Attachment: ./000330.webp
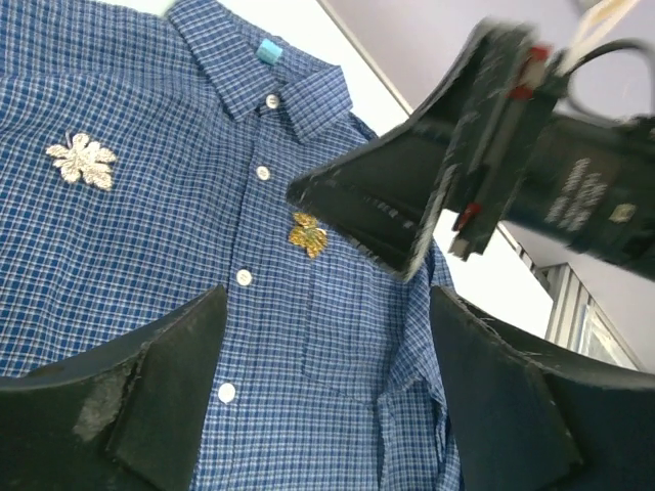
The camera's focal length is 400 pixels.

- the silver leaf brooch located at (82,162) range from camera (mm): 268
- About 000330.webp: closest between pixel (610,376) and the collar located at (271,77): pixel (610,376)
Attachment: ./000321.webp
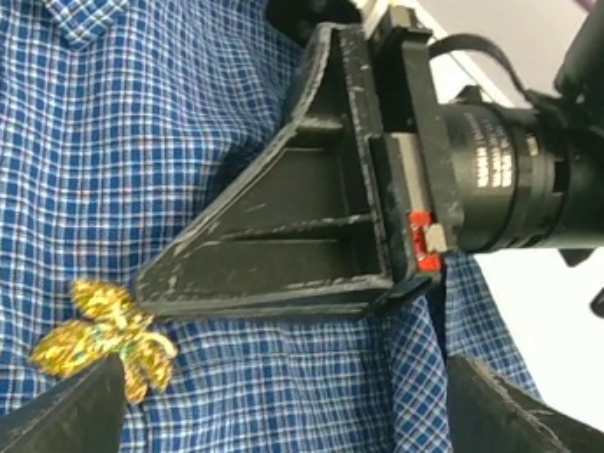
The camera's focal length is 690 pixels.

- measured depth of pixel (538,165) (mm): 259
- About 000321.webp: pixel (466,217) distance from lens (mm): 255
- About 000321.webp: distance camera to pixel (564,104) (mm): 262
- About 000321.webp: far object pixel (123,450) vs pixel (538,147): pixel (538,147)
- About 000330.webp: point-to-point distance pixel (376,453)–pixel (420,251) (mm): 246
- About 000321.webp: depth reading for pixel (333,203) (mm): 249
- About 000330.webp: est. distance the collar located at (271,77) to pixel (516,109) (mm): 262
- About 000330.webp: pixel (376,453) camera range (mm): 342
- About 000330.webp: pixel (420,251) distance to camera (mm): 169
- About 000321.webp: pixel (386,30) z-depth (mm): 253
